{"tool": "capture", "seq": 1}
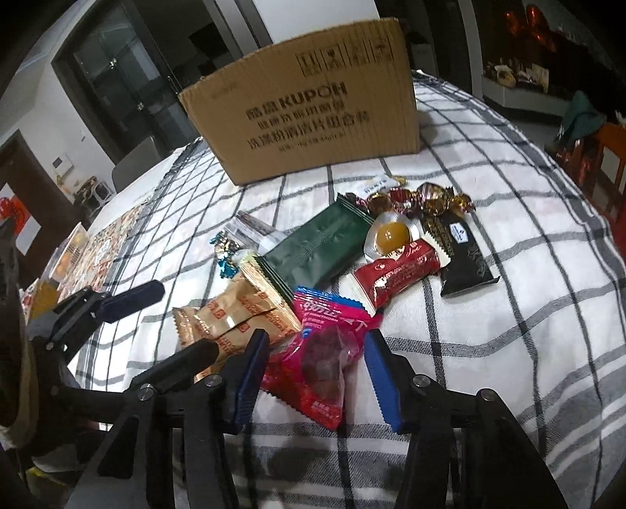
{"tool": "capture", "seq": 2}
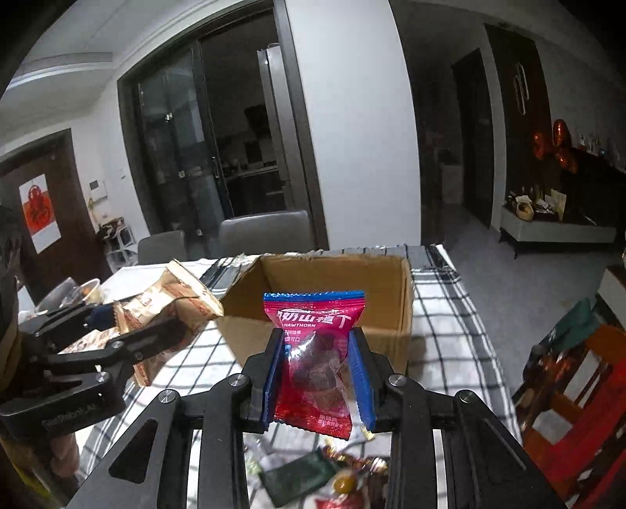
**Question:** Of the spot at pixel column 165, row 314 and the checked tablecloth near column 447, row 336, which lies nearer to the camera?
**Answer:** the spot at pixel column 165, row 314

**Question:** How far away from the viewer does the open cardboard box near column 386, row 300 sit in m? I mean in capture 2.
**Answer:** 0.357 m

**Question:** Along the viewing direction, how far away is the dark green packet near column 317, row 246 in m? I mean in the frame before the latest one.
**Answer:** 0.170 m

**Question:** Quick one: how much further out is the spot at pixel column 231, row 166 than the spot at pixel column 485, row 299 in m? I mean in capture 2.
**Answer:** 2.146 m

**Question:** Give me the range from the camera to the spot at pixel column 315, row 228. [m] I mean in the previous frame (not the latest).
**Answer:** 0.179 m

